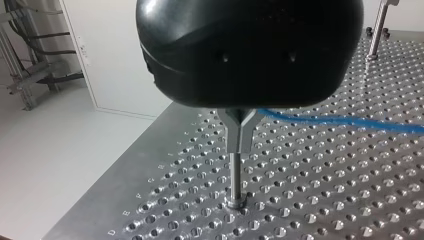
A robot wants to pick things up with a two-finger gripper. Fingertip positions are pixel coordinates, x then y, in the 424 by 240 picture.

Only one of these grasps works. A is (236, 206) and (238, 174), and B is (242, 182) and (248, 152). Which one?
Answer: A

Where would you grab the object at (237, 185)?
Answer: [[216, 179], [255, 203]]

